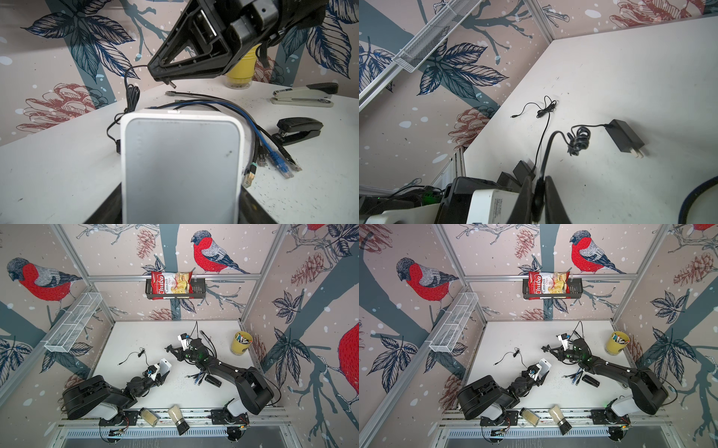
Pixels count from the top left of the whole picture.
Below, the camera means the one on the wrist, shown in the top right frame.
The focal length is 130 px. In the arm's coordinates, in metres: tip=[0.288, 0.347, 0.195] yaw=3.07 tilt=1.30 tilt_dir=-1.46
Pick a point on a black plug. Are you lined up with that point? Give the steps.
Black plug: at (538, 193)
Going straight down, the gripper lands at: (597, 213)
Gap right in the picture ~ 0.006 m (measured in the arm's xy plane; from this camera angle, the point appears left of the landing spot)
Gap up in the picture ~ -0.009 m (measured in the arm's xy plane; from this camera angle, the point appears above the landing spot)
Picture right, in the arm's axes = (cos(yaw), sin(yaw)) = (cos(3.07), sin(3.07)) = (-0.997, 0.072)
Picture up, in the arm's axes = (-sin(yaw), cos(yaw)) = (-0.072, -0.997)
Move = gap right * picture right + gap up * picture up = 0.006 * (-0.997, 0.072) + (-0.009) * (-0.072, -0.997) = (-0.005, 0.009) m
Goal = tip + move = (0.288, 0.347) + (-0.005, 0.009) = (0.283, 0.356) m
Distance to move = sqrt((-0.005)**2 + 0.009**2) = 0.010 m
Lined up (within 0.02 m)? 0.010 < 0.02, so yes
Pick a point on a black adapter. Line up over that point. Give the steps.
Black adapter: at (625, 135)
Going straight down, the gripper lands at: (597, 213)
Gap right in the picture ~ 0.085 m
Gap up in the picture ~ 0.090 m
Picture right, in the arm's axes = (cos(yaw), sin(yaw)) = (cos(3.07), sin(3.07)) = (-0.997, 0.072)
Picture up, in the arm's axes = (-sin(yaw), cos(yaw)) = (-0.072, -0.997)
Move = gap right * picture right + gap up * picture up = 0.085 * (-0.997, 0.072) + 0.090 * (-0.072, -0.997) = (-0.091, -0.084) m
Goal = tip + move = (0.288, 0.347) + (-0.091, -0.084) = (0.197, 0.263) m
Distance to move = sqrt((-0.091)**2 + (-0.084)**2) = 0.124 m
Lined up before the move (within 0.02 m)? 0.124 >= 0.02, so no
